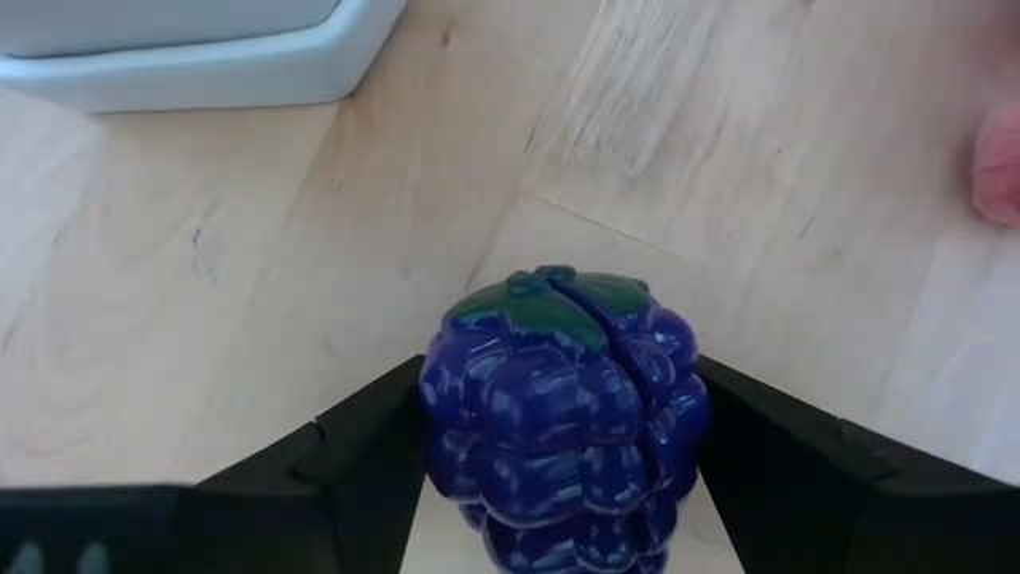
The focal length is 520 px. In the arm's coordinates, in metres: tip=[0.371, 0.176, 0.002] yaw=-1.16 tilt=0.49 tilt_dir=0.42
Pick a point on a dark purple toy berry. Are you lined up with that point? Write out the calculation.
Dark purple toy berry: pixel (561, 423)
Spot straight below the gripper: (561, 381)
Gap right in the picture: about -0.003 m
Gap up in the picture: about -0.004 m
Picture right, in the arm's axes = (cos(yaw), sin(yaw)) = (cos(-1.16), sin(-1.16)) = (0.399, -0.917)
Picture up, in the arm's axes = (-sin(yaw), cos(yaw)) = (0.917, 0.399)
Move = gap right * picture right + gap up * picture up = -0.003 * (0.399, -0.917) + (-0.004) * (0.917, 0.399) = (-0.005, 0.001) m
Target = tip + move = (0.371, 0.176) + (-0.005, 0.001) = (0.366, 0.177) m
Distance to move = sqrt((-0.005)^2 + 0.001^2) = 0.005 m
Lined up (within 0.02 m)? 0.005 < 0.02, so yes
